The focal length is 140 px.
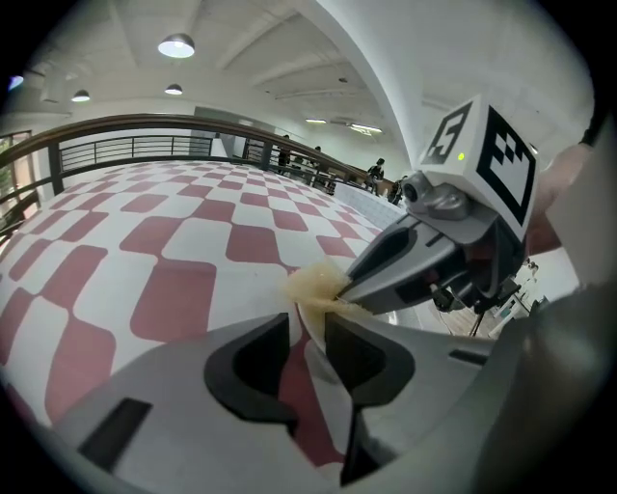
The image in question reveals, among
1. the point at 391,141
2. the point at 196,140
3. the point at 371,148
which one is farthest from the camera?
the point at 371,148

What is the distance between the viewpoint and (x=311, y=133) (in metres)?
5.43

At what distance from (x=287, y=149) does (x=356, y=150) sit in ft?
17.09

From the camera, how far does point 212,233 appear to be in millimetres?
171

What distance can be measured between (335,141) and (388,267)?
21.656 ft

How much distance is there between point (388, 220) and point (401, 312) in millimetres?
1295

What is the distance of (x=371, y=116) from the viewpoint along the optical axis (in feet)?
11.44

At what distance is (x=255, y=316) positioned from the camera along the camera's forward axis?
0.349 feet

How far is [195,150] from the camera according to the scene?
371.0 centimetres

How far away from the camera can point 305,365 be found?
0.282ft

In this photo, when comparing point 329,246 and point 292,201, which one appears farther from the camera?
point 292,201

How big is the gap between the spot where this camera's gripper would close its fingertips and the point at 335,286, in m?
0.03

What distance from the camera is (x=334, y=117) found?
4498 millimetres

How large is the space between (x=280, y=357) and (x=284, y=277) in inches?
3.09

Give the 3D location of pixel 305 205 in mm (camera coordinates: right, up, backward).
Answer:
(1, 101, -386)

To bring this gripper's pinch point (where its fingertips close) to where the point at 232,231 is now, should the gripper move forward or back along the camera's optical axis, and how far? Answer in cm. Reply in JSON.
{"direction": "forward", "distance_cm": 8.2}

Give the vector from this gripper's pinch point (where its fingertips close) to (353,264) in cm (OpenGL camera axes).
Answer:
(4.2, 3.1, -3.6)

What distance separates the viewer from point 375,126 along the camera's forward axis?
3928 millimetres

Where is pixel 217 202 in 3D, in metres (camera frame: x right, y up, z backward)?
(-0.168, 0.079, -0.250)

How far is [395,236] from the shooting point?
0.12 metres

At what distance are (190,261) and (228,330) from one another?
0.307 ft

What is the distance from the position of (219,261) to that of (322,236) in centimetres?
17.5

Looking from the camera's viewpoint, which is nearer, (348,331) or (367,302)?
(348,331)

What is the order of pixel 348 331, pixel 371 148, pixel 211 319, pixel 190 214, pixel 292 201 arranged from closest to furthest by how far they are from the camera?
pixel 348 331
pixel 211 319
pixel 190 214
pixel 292 201
pixel 371 148

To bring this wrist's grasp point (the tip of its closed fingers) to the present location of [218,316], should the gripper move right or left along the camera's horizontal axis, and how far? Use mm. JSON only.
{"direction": "left", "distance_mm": 74}

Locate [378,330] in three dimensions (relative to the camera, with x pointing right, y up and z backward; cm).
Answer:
(3.7, -4.4, -6.2)

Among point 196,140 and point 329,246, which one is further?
point 196,140
